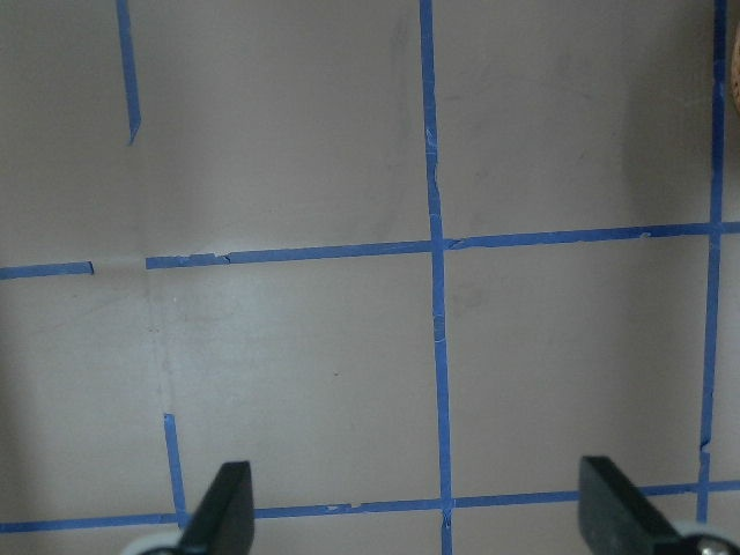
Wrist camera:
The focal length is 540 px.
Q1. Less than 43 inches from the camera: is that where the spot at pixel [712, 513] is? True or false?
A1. true

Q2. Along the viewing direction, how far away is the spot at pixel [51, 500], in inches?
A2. 19.5

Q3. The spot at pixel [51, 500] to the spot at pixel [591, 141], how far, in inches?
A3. 22.7

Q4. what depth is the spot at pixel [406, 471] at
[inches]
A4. 19.3

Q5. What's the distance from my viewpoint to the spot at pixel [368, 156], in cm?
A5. 44.4

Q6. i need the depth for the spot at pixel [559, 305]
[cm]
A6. 46.4

